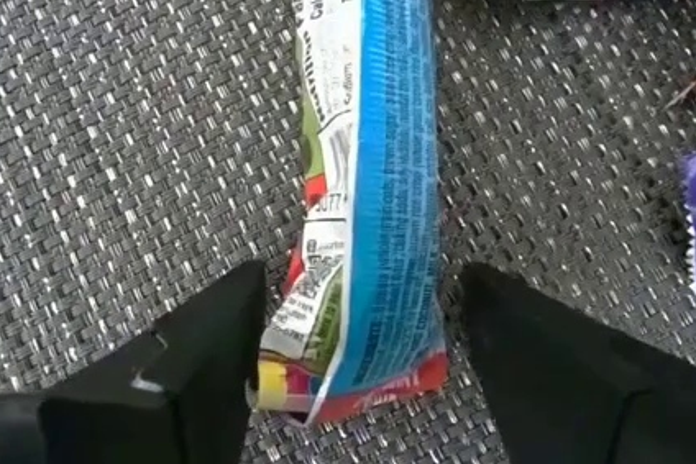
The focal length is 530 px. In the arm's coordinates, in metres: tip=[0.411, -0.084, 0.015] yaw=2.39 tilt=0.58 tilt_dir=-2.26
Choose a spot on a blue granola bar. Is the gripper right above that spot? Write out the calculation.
Blue granola bar: pixel (378, 138)
Where the gripper would land: (365, 284)
Offset right in the picture ≈ 0.001 m
Offset up in the picture ≈ 0.022 m
Picture right, in the arm's axes = (cos(yaw), sin(yaw)) = (cos(2.39), sin(2.39)) = (-0.731, 0.683)
Picture up, in the arm's axes = (-sin(yaw), cos(yaw)) = (-0.683, -0.731)
Move = offset right * picture right + offset up * picture up = 0.001 * (-0.731, 0.683) + 0.022 * (-0.683, -0.731) = (-0.016, -0.015) m
New position = tip + move = (0.411, -0.084) + (-0.016, -0.015) = (0.395, -0.099) m
Distance to move = sqrt((-0.016)^2 + (-0.015)^2) = 0.022 m
Lined up (within 0.02 m)? 0.022 >= 0.02, so no
